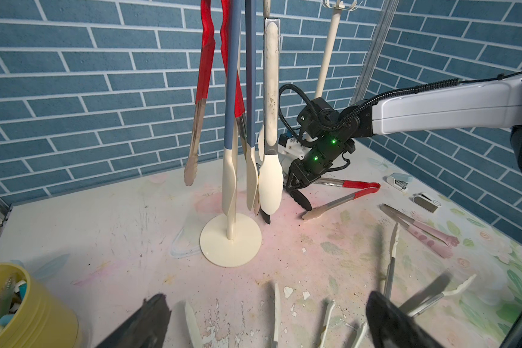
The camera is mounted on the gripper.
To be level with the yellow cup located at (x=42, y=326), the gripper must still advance 2.8 in.
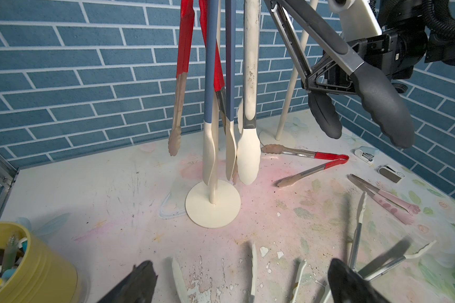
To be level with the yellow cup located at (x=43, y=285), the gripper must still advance 2.7 in.
